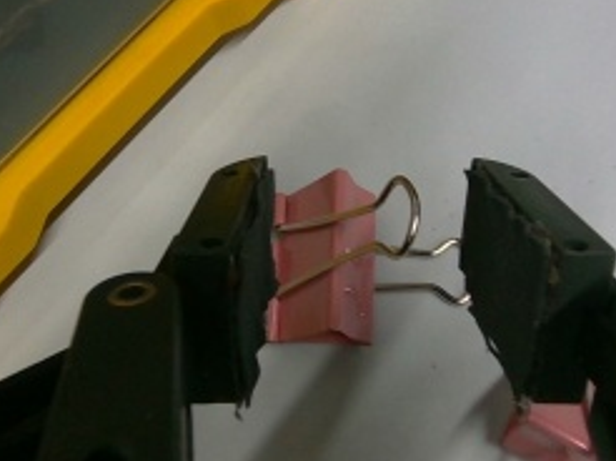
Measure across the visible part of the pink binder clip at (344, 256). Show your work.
Actual size ≈ 3.9 cm
Endpoints: (338, 340), (350, 176)
Size in pixels = sqrt((350 - 338)^2 + (340 - 176)^2) = 164 px
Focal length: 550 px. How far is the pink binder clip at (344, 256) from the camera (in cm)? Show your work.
Distance = focal length * actual size / size in pixels = 550 * 3.9 / 164 = 13.1 cm
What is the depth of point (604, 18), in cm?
17.4
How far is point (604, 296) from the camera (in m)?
0.07
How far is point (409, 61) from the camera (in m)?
0.17
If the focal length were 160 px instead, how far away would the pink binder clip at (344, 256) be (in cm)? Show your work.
Distance = focal length * actual size / size in pixels = 160 * 3.9 / 164 = 3.8 cm
